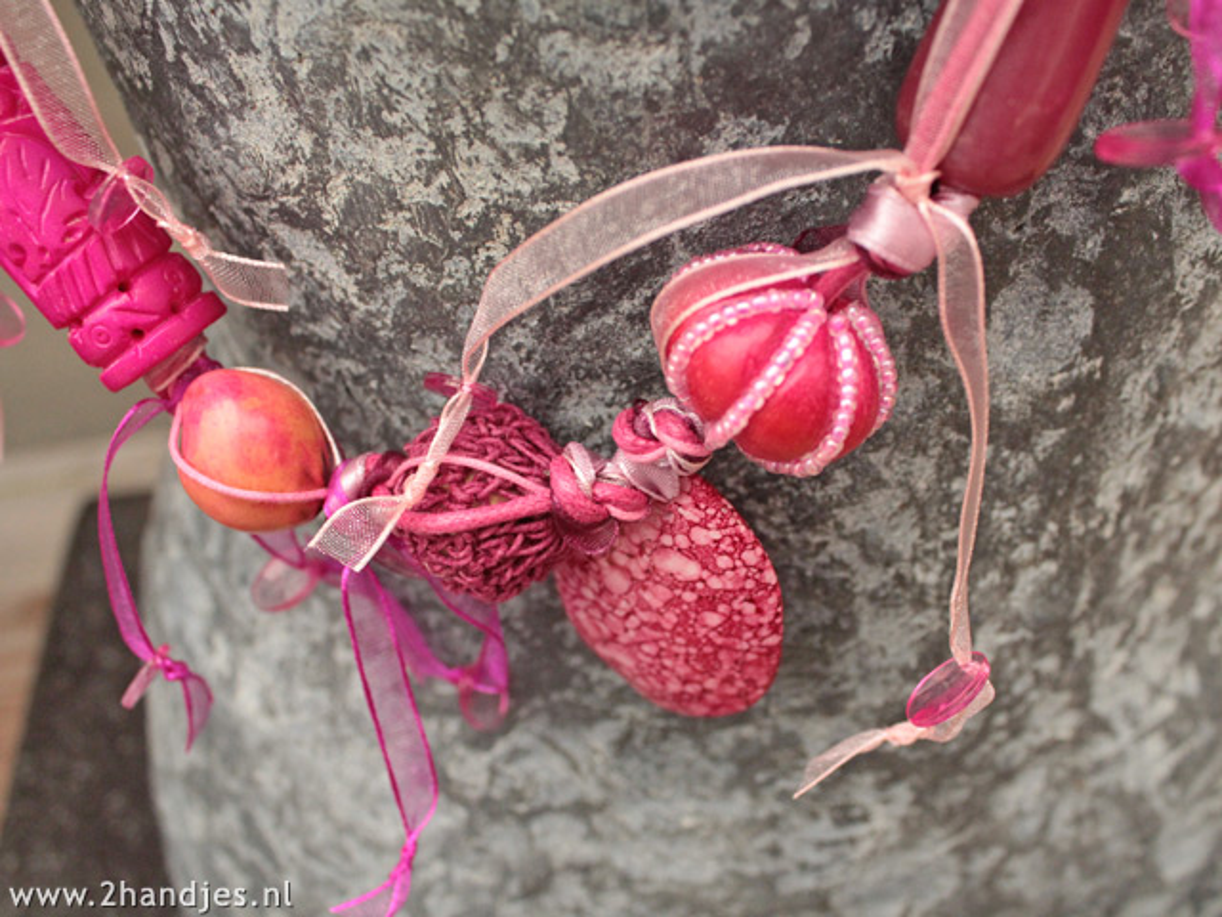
- Camera-to-dangling pink thread at pixel (x=121, y=579) range? Round it.
- approx. 0.21 m
- How far is the speckled pink pendant at pixel (x=682, y=606) away from the dangling pink thread at pixel (x=121, y=579)? Round it.
- approx. 0.07 m
- how far is it pixel (x=373, y=346) to pixel (x=268, y=102)
Round it.
- approx. 0.03 m
- Guess how far the speckled pink pendant at pixel (x=682, y=606) is from the lens. Round it.
- approx. 0.19 m
- I'm wondering how far pixel (x=610, y=102) is from pixel (x=611, y=388). Round it.
- approx. 0.04 m
- How far is pixel (x=610, y=102) from me, looking through this camera? Round it.
- approx. 0.17 m
- Pixel (x=373, y=346) — depth? Round it.
- approx. 0.20 m
